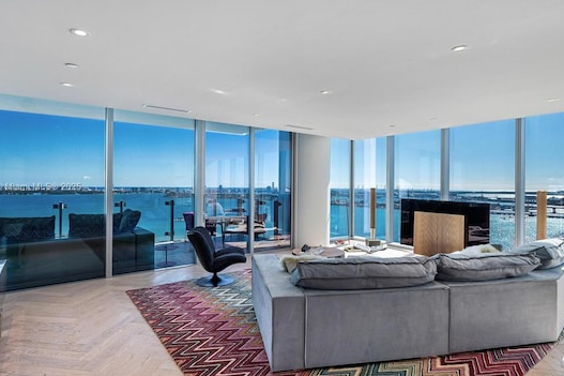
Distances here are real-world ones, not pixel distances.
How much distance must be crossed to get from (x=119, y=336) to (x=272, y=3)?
117 inches

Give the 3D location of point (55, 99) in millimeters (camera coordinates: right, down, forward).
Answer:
(-2766, -1084, 4273)

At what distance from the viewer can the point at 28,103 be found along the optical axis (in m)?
4.57

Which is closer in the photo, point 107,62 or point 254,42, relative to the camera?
point 254,42

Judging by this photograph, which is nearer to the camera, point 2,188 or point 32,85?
point 32,85

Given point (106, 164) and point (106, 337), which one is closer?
point (106, 337)

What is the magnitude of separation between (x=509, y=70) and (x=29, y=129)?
218 inches

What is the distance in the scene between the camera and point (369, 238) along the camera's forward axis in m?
7.82

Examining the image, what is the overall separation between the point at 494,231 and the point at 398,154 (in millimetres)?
2382

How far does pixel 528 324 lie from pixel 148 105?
468 centimetres

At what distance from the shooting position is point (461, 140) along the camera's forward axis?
6.36 metres

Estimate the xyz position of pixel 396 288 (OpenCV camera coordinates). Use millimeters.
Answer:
(860, 755, 2590)

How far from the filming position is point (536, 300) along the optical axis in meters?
2.82

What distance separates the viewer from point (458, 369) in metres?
2.51

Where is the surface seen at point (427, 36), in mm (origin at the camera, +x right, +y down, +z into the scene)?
(998, -1033, 2359)

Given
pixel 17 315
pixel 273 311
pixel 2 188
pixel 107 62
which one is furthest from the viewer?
pixel 2 188

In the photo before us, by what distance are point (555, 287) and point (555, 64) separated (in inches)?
72.6

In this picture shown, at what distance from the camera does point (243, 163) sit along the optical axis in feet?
21.3

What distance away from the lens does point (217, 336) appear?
3.08m

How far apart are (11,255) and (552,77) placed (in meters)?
6.41

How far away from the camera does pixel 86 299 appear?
4.09 m

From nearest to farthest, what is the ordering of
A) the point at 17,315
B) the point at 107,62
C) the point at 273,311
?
1. the point at 273,311
2. the point at 107,62
3. the point at 17,315

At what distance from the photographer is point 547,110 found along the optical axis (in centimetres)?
448
